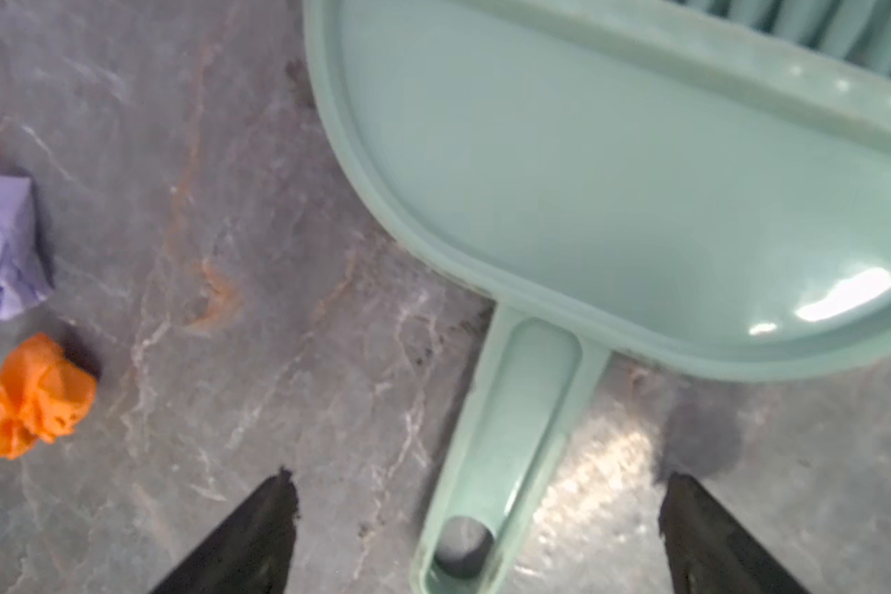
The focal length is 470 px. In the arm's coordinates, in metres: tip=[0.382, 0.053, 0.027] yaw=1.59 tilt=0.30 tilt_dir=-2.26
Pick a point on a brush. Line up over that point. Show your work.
Brush: at (670, 194)
Going straight down, the gripper lands at: (486, 457)
Offset right in the image ≈ 0.032 m
Offset up in the image ≈ 0.058 m
Image right, in the arm's axes = (cos(yaw), sin(yaw)) = (cos(1.59), sin(1.59)) = (-0.019, 1.000)
Image up, in the arm's axes = (-sin(yaw), cos(yaw)) = (-1.000, -0.019)
Move = offset right × image right + offset up × image up = 0.032 × (-0.019, 1.000) + 0.058 × (-1.000, -0.019) = (-0.059, 0.031) m
New position = tip + move = (0.382, 0.053) + (-0.059, 0.031) = (0.323, 0.084) m
Length of the move = √((-0.059)² + 0.031²) = 0.067 m
Already lined up (within 0.02 m)? 0.067 ≥ 0.02, so no
